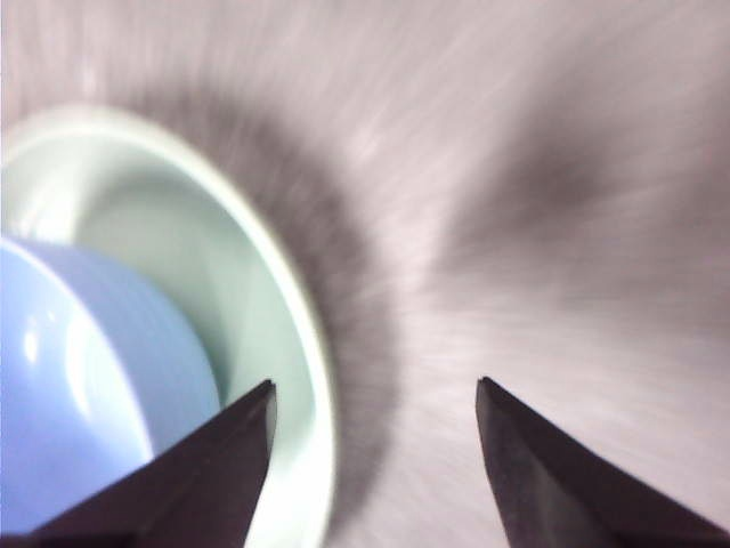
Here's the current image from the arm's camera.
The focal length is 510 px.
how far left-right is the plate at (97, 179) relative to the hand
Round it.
11 cm left, approximately.
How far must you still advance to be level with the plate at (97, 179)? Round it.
Still 9 cm.
